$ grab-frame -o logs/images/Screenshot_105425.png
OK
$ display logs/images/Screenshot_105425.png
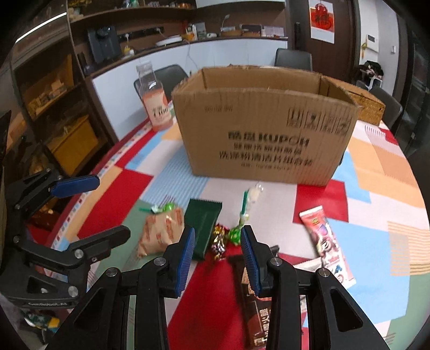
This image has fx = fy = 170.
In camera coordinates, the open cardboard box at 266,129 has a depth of 7 in.
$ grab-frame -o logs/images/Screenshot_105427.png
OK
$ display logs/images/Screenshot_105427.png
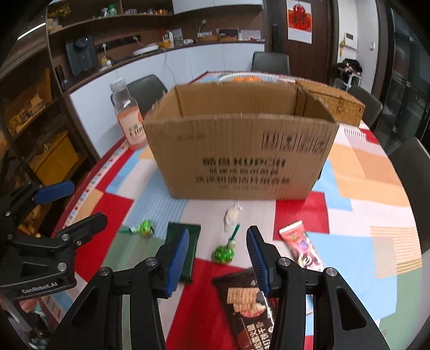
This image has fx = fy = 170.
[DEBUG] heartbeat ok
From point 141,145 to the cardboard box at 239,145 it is 13 in.
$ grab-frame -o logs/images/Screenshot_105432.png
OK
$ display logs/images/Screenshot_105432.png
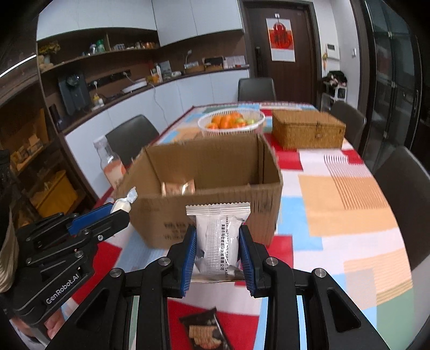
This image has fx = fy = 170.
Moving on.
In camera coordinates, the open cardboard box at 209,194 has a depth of 7 in.
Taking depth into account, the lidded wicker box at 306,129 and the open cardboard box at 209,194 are 17 in apart.
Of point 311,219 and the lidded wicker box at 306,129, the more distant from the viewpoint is the lidded wicker box at 306,129.
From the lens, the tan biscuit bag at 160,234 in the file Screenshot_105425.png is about 7 in away.
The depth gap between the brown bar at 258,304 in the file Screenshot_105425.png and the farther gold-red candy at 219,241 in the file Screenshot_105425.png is 2 in.
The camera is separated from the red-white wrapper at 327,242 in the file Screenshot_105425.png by 7 in.
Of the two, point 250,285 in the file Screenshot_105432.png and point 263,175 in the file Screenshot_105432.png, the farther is point 263,175 in the file Screenshot_105432.png.
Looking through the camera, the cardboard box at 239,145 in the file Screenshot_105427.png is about 7 in away.
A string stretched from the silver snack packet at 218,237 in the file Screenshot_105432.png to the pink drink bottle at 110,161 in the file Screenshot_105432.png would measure 16 in.
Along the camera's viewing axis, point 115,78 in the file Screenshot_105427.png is 31 in out.
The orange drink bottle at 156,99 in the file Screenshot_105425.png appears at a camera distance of 14 in.
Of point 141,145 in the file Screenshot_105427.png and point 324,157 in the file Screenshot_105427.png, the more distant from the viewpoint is point 141,145 in the file Screenshot_105427.png.
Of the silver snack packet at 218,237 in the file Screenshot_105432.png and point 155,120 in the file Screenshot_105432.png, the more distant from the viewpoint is point 155,120 in the file Screenshot_105432.png.
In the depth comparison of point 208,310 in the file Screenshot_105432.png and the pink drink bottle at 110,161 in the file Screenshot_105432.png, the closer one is point 208,310 in the file Screenshot_105432.png.
